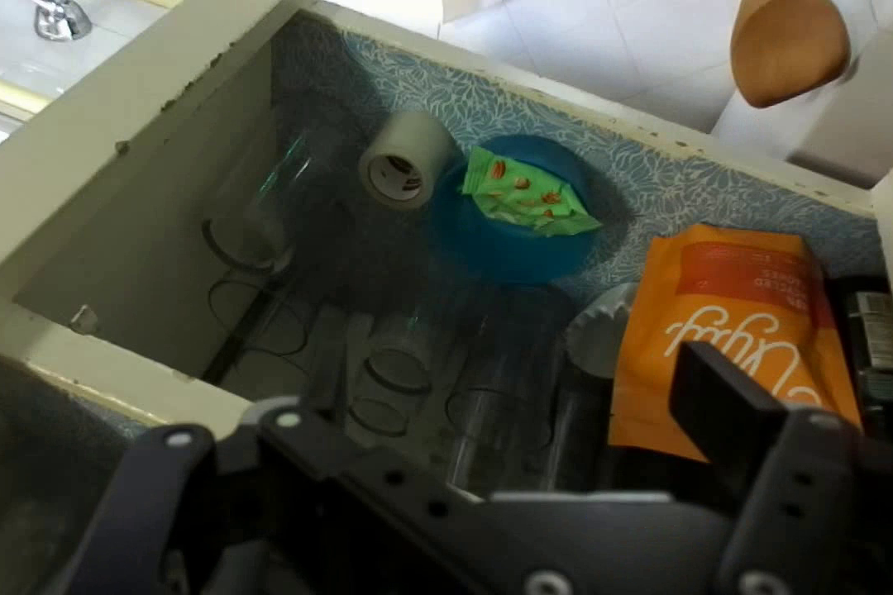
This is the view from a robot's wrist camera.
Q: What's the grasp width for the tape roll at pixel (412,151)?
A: About 75mm.
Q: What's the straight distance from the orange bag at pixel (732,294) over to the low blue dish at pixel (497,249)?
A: About 161mm.
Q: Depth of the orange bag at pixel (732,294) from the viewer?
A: About 388mm.
